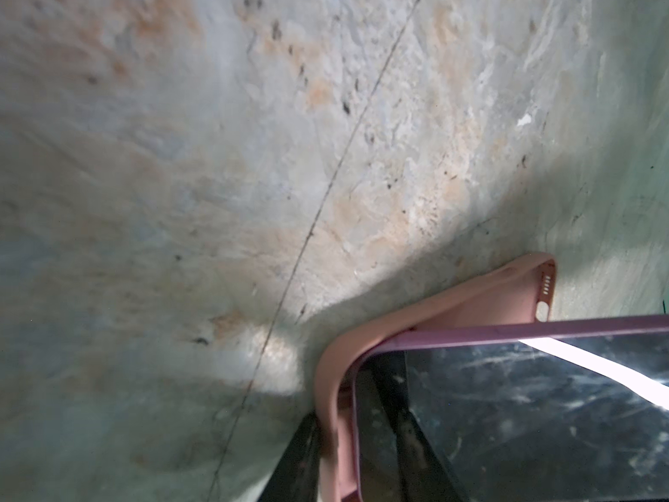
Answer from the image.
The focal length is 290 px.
- Tell me how far into the scene point (158, 301) sits, measured from the camera. Use cm.
- Maybe 6.6 centimetres.
- How far is point (644, 133) from where the picture was taken? Use cm.
- Roughly 21.1 centimetres.
- Figure out whether point (517, 186) or point (541, 452) is nearer the camera.
- Closer: point (541, 452)
- How far away does point (466, 53) sit from the point where this was shot? Use cm.
- Roughly 9.8 centimetres.
- Need depth of point (162, 484) from the camera. Use cm.
- Maybe 7.4 centimetres.
- If I'm looking through this camera, how far away is point (632, 417)? Use cm.
- Around 8.7 centimetres.
- how far point (632, 417) from point (162, 484)
Use cm.
- Looks like 14.3 centimetres.
